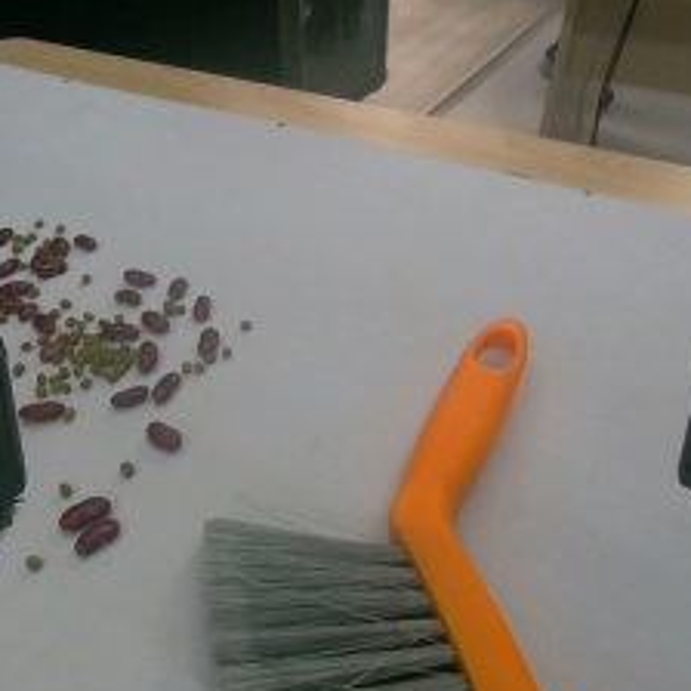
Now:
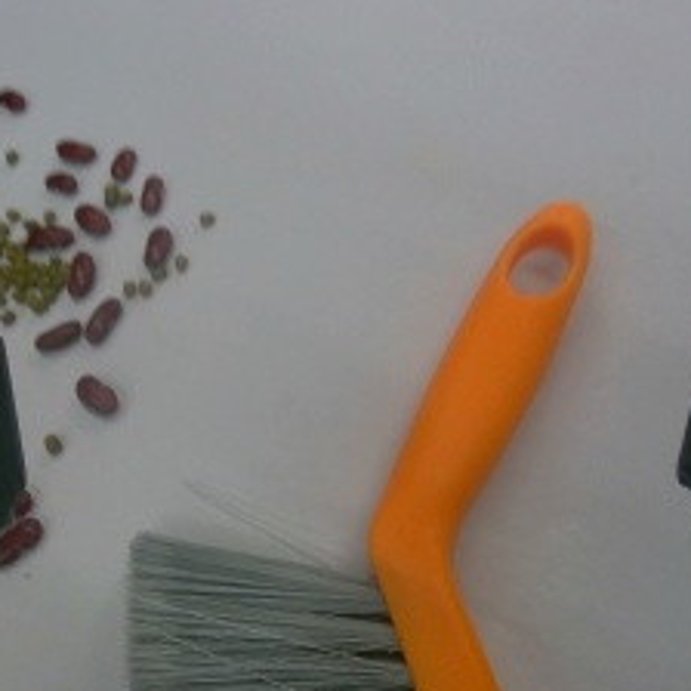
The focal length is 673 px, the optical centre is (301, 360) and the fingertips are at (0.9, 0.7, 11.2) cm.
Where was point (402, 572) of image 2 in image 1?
[420, 531]
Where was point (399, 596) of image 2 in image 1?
[419, 548]
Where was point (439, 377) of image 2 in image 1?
[432, 418]
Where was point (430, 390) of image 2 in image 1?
[426, 426]
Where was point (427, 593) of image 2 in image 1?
[441, 546]
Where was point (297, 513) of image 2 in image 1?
[330, 513]
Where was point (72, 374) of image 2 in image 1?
[142, 422]
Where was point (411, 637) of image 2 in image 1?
[431, 575]
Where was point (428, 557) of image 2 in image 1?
[438, 521]
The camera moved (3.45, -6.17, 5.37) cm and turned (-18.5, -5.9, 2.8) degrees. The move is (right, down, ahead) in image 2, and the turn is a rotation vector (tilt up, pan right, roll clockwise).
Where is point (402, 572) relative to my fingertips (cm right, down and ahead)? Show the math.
In image 1: (420, 531)
Lens distortion: small
Without the rotation = (420, 531) rotated by (18.5, 5.9, -2.8) degrees = (492, 304)
Disparity in y = 304 - 572 = -268 px
Pixels from centre = 304 - 360 = -56 px
Depth = (focal length * move down - pixels from centre * move ahead) / disparity = (673 * (-6.17) - (-56) * 5.37) / (-268) = (-4152.41 - (-300.72)) / (-268) = -3851.69 / (-268) = 14.4 cm
Right of the camera = (x - centre x) * depth / focal length = (402 - 301) * 14.4 / 673 = 2.2 cm
Down from the camera = (y - centre y) * depth / focal length = (572 - 360) * 14.4 / 673 = 4.5 cm
From the fingertips = (right, down, depth) - fingertips = (2.2, 4.5, 14.4) - (0.9, 0.7, 11.2) = (1.3, 3.8, 3.2) cm
Between the fingers? no
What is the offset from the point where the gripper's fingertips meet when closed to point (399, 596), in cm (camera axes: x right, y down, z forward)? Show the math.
In image 1: (419, 548)
Lens distortion: small
Without the rotation = (419, 548) rotated by (18.5, 5.9, -2.8) degrees = (491, 320)
Disparity in y = 320 - 596 = -276 px
Pixels from centre = 320 - 360 = -40 px
Depth = (focal length * move down - pixels from centre * move ahead) / disparity = (673 * (-6.17) - (-40) * 5.37) / (-276) = (-4152.41 - (-214.8)) / (-276) = -3937.61 / (-276) = 14.3 cm
Right of the camera = (x - centre x) * depth / focal length = (399 - 301) * 14.3 / 673 = 2.1 cm
Down from the camera = (y - centre y) * depth / focal length = (596 - 360) * 14.3 / 673 = 5.0 cm
From the fingertips = (right, down, depth) - fingertips = (2.1, 5.0, 14.3) - (0.9, 0.7, 11.2) = (1.2, 4.3, 3.1) cm
Between the fingers? no
